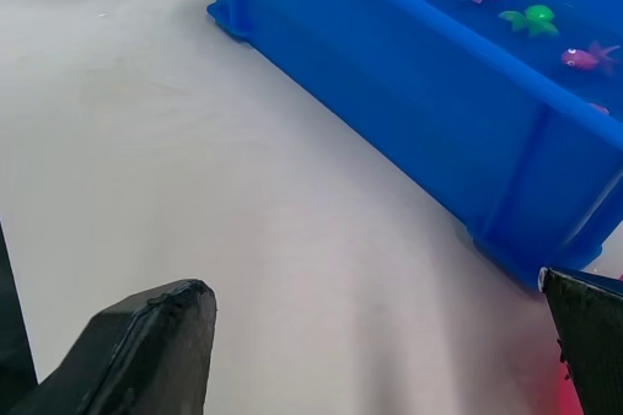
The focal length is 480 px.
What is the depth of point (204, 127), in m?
0.25
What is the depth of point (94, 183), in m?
0.22
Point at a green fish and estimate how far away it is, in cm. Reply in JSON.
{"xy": [537, 17], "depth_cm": 29.9}
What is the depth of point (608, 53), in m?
0.29
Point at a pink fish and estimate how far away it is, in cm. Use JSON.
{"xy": [597, 57], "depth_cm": 28.6}
